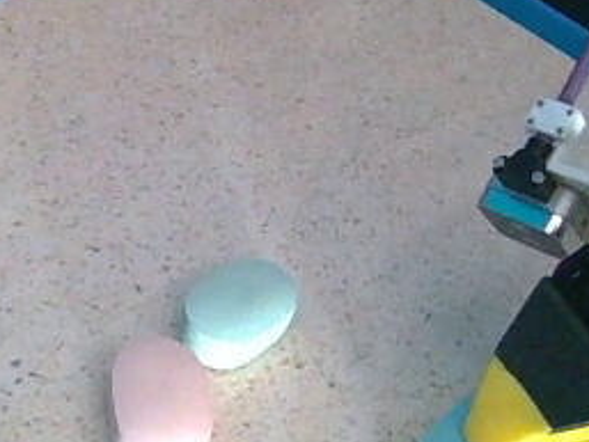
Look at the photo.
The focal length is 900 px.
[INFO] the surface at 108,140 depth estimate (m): 0.504
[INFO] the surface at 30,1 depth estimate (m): 0.583
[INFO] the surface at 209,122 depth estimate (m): 0.538
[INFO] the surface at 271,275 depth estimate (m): 0.426
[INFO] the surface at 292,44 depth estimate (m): 0.620
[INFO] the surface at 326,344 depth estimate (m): 0.440
